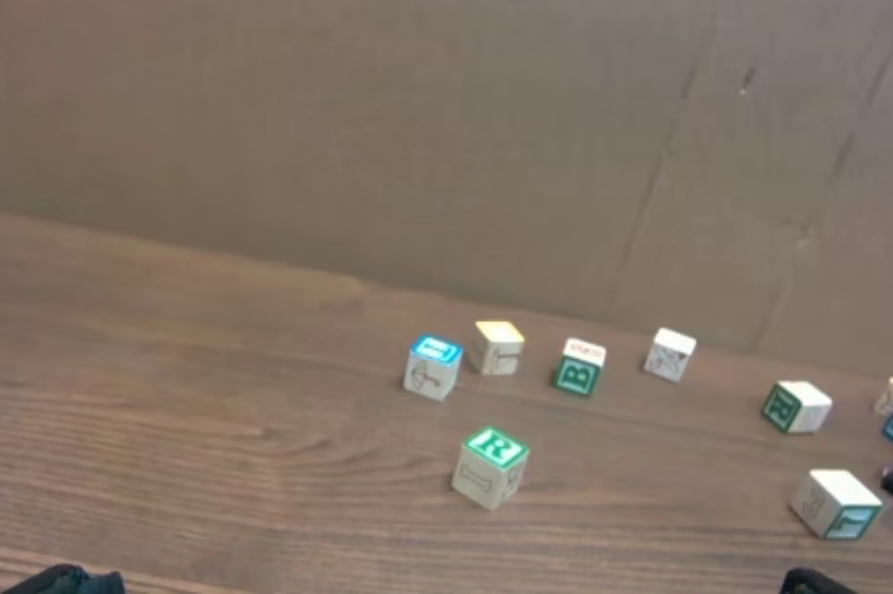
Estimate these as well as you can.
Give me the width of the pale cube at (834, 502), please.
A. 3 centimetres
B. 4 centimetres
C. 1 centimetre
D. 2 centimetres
B

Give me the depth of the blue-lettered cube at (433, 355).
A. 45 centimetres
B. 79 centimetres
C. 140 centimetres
A

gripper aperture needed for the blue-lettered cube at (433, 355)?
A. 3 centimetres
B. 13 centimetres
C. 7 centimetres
A

